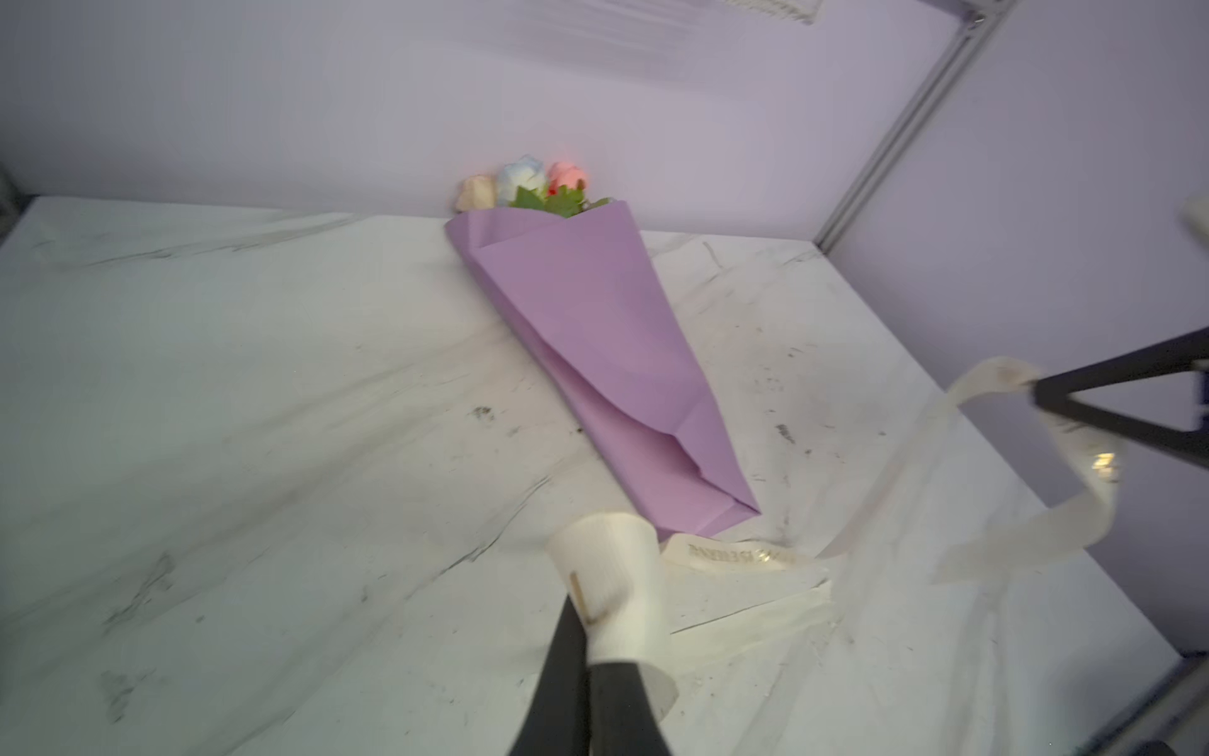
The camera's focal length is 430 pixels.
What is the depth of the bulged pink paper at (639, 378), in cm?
47.6
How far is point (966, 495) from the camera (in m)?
0.52
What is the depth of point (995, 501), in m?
0.53
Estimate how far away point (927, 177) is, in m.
0.72
